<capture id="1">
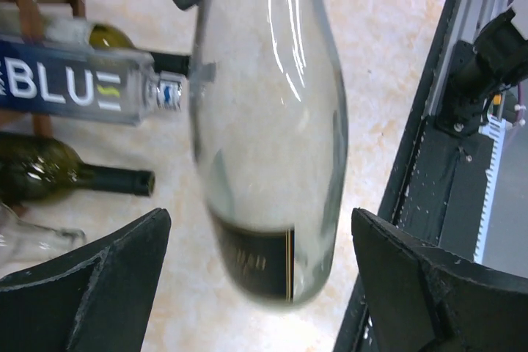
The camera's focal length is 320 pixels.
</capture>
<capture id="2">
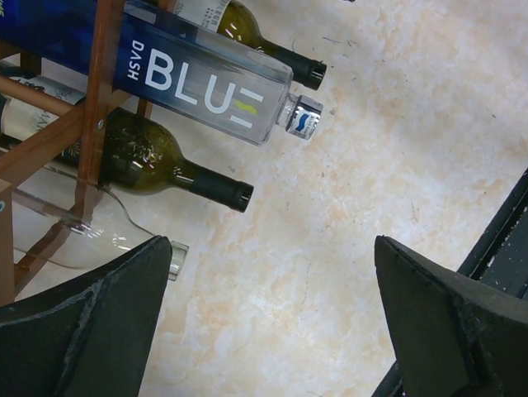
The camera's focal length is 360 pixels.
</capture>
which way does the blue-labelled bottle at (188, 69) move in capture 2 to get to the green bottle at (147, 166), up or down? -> down
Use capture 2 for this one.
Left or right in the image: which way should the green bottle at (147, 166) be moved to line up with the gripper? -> right
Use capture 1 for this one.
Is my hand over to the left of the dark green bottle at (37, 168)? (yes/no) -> No.
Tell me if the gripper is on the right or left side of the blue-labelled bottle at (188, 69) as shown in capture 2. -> right
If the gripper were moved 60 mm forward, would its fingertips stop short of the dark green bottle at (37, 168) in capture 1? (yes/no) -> Yes.
